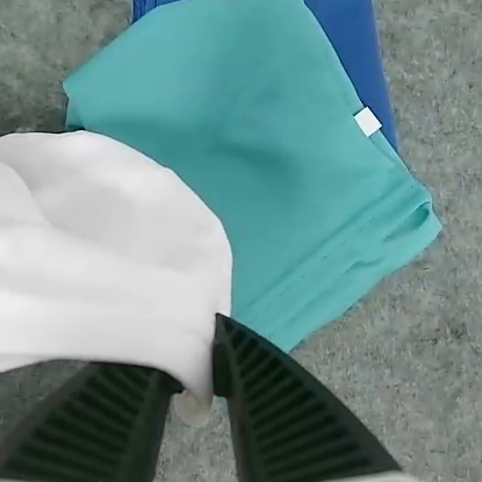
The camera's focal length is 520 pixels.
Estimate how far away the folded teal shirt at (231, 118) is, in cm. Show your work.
True span ≈ 17.2 cm
Opposite edges: (149, 13), (367, 292)
Apparent span = √((367 - 149)² + (292 - 13)²) = 354 px
Depth = focal length × true span / apparent span = 520 × 17.2 / 354 = 25.3 cm
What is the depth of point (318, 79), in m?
0.27
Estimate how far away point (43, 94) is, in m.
0.26
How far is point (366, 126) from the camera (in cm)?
28.1
